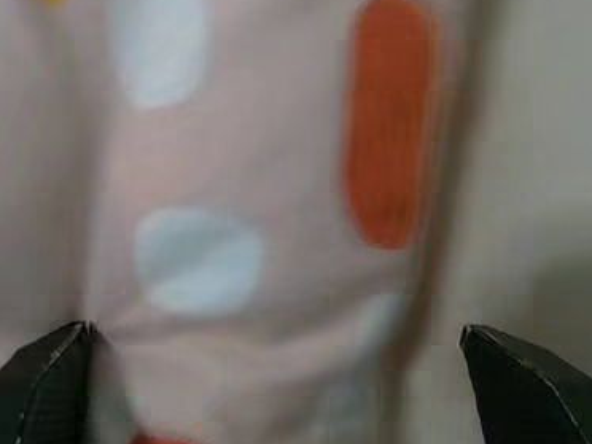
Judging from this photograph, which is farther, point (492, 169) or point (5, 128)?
point (492, 169)

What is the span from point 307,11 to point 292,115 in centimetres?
1.4

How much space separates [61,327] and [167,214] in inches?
0.96

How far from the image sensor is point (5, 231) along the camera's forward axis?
3.47 inches

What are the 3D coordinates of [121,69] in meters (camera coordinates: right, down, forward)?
(-0.024, -0.021, 0.088)

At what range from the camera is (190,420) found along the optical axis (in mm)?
91

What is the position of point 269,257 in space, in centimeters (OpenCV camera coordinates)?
(-0.4, 0.5, 8.9)

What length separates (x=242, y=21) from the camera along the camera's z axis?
8.7 centimetres

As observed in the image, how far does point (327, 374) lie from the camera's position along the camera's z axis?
93 millimetres

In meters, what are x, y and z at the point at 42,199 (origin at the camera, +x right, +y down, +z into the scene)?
(-0.036, -0.003, 0.089)

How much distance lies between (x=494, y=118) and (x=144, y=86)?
54mm

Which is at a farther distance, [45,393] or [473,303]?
[473,303]

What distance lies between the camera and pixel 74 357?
86 millimetres

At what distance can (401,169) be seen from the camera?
96 mm

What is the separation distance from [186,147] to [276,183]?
1.3 cm

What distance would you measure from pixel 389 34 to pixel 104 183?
0.04 meters

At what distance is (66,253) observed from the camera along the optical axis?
9.3 cm

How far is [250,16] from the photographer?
8.7cm

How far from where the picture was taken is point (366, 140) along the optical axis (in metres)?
0.09

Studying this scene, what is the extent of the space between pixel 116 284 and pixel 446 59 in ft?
0.19
